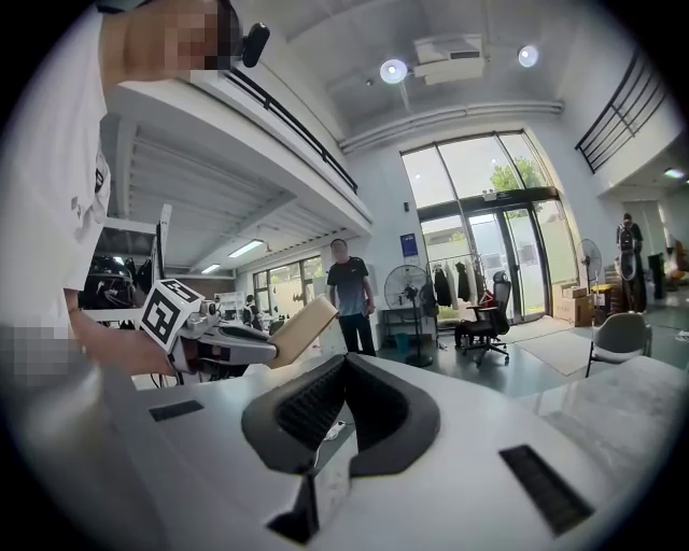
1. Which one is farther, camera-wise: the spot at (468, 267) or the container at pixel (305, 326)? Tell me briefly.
Looks like the spot at (468, 267).
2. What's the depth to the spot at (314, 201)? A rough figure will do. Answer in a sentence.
It's about 2.0 meters away.
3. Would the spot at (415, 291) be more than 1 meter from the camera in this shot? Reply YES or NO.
YES
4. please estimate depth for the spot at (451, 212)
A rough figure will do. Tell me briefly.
Estimated at 2.9 meters.
